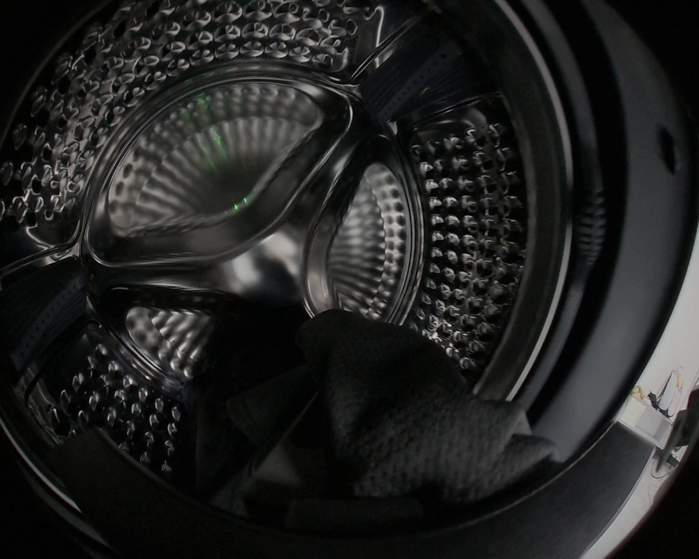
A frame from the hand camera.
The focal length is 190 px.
Query: Distance of pixel (409, 153) from the lens? I need it in centimetres.
Result: 25.3 centimetres
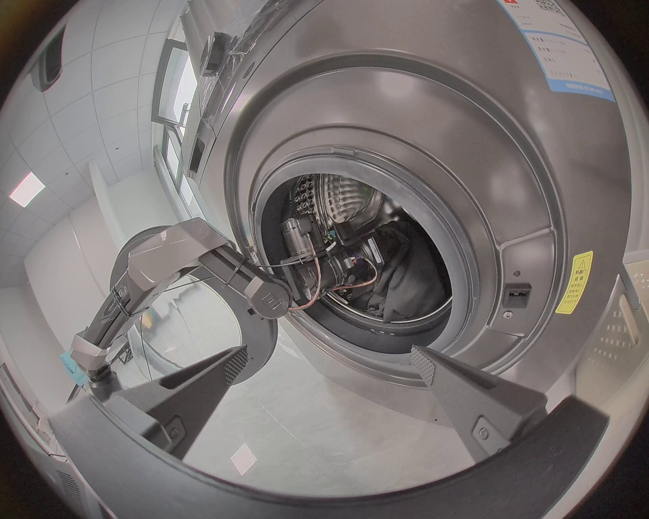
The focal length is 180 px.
Query: Distance of pixel (456, 325) from the lens? I need it in centimetres.
Result: 14.2 centimetres
